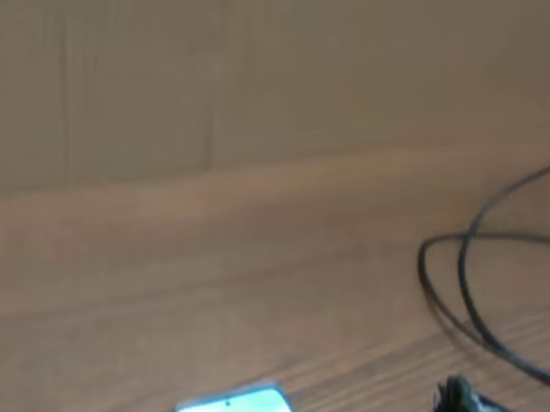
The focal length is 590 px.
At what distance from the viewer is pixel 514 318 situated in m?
0.507

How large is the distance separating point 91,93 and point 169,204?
12.8 centimetres

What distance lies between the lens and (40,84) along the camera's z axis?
49.5 centimetres

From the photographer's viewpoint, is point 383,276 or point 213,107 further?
point 213,107

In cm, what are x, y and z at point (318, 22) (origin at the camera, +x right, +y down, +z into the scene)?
(4.0, -17.8, 59.2)

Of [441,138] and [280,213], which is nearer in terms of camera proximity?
[280,213]

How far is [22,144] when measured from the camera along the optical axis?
0.516 m

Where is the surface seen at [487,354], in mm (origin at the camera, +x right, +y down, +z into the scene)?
(152, 109, 467)

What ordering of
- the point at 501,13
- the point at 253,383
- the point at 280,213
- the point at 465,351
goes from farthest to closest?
the point at 501,13 > the point at 280,213 > the point at 465,351 > the point at 253,383

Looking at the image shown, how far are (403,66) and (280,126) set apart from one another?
149 mm

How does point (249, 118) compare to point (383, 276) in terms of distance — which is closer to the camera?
point (383, 276)

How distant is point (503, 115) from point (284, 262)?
0.409 metres

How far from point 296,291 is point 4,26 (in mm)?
325

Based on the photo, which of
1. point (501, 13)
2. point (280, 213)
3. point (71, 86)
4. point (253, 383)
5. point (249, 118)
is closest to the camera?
point (253, 383)

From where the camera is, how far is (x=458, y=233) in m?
0.597

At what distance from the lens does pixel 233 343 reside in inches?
16.97

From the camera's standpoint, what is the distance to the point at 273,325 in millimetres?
454

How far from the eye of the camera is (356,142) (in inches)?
27.59

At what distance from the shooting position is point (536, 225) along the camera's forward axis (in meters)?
0.627

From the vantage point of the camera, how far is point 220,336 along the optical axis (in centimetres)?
43.5

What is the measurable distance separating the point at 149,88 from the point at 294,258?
0.681 ft

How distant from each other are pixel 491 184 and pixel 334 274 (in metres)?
0.257

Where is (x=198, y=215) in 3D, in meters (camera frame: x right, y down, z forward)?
(-0.073, 0.009, 0.555)
